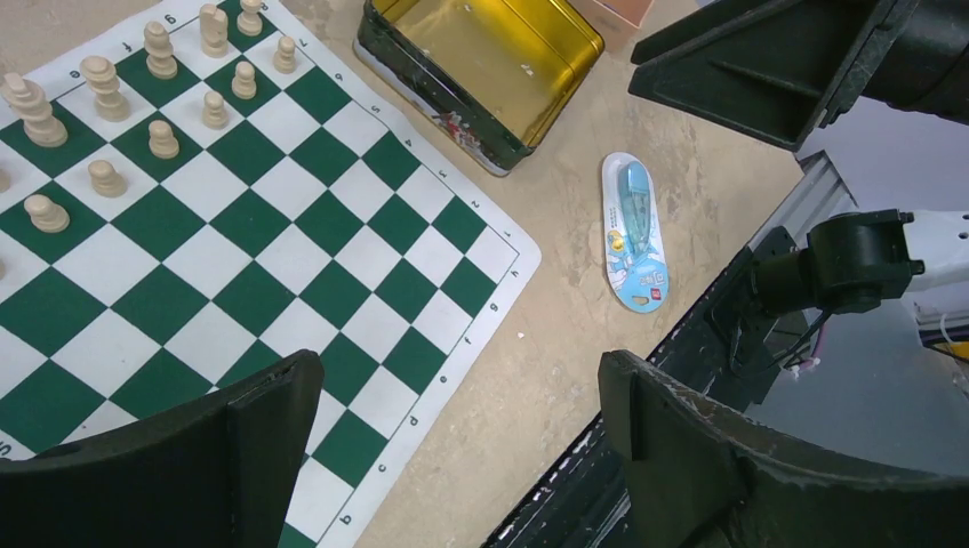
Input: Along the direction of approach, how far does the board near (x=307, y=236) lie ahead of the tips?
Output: 0.174 meters
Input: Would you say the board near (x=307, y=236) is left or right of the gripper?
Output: Left
